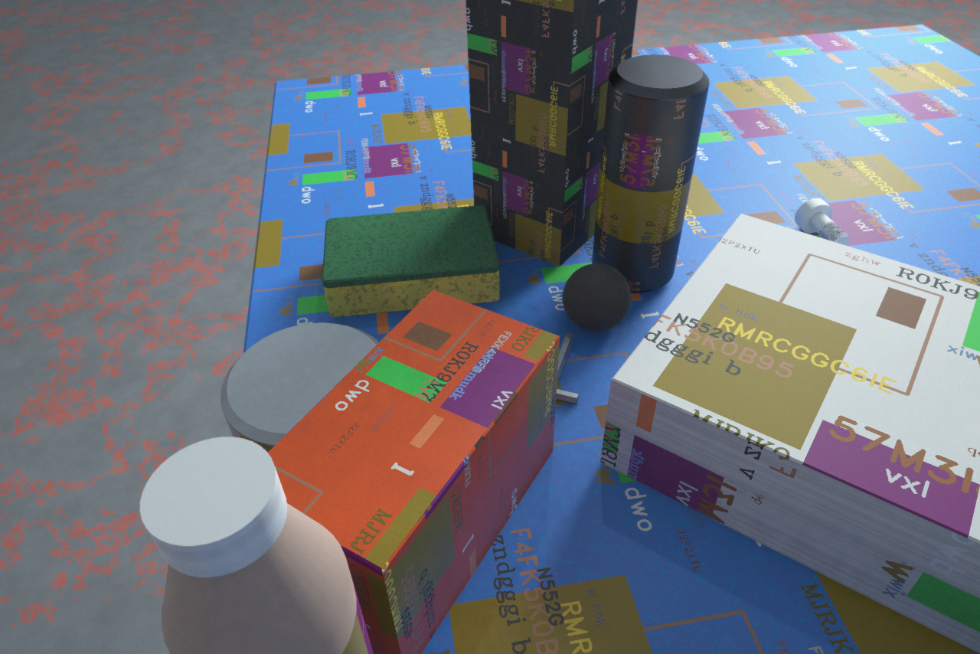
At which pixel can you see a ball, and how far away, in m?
[596,297], 0.404 m

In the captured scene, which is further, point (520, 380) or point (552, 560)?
point (552, 560)

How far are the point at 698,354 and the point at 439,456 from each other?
0.135 metres

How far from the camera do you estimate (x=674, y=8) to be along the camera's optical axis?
2.866 meters

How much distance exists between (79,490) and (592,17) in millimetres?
1170

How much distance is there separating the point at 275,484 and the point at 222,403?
0.201 m

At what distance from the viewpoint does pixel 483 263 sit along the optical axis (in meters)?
0.434

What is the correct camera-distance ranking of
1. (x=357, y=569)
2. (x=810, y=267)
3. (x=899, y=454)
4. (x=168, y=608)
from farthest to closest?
1. (x=810, y=267)
2. (x=899, y=454)
3. (x=357, y=569)
4. (x=168, y=608)

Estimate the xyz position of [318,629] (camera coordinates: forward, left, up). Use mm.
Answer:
(185, 44, -77)

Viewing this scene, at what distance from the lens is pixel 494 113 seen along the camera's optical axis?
43.9 cm

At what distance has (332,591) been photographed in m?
0.190

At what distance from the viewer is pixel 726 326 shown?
0.343 meters

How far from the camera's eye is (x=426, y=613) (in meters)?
0.279

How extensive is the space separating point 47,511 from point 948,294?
1274 mm

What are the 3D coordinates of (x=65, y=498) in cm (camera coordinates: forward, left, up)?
(117.9, 69.2, -28.0)

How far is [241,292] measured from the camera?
1.574 m

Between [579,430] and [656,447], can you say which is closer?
[656,447]

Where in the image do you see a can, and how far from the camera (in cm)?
(648, 165), 39.4 cm

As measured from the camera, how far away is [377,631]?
0.268 m
